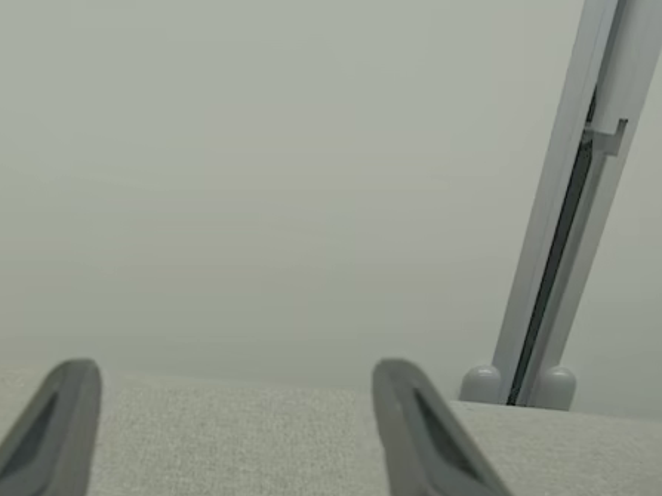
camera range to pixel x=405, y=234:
762 mm
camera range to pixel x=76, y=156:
723 mm
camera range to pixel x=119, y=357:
767 mm
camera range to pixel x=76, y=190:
732 mm
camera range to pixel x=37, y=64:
698 mm
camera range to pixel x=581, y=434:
430 mm
